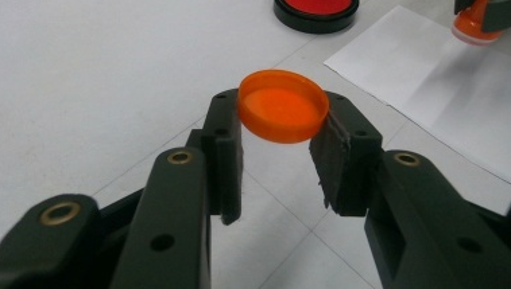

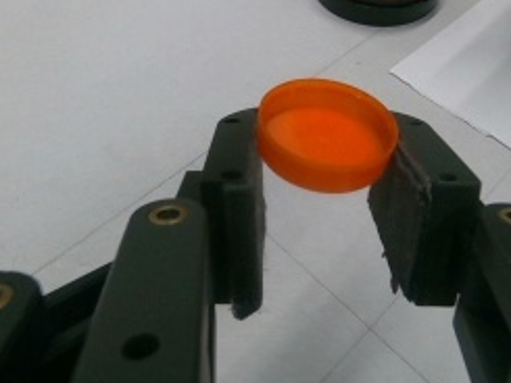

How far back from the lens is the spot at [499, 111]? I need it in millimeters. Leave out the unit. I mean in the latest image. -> 191
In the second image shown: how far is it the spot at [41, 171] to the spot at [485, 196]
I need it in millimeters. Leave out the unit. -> 171
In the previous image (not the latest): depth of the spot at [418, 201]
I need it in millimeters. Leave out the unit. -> 63
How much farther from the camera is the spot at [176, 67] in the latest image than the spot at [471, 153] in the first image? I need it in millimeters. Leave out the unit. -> 42
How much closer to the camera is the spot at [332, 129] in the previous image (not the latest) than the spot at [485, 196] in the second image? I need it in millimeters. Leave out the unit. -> 78
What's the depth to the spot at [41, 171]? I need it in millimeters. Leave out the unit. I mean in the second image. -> 179
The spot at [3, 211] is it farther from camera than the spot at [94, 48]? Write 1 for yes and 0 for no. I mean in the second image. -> 0
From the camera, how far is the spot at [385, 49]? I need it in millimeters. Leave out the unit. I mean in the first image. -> 218
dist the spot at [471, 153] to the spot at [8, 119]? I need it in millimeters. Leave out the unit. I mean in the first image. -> 274
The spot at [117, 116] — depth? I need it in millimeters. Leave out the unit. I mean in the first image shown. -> 177
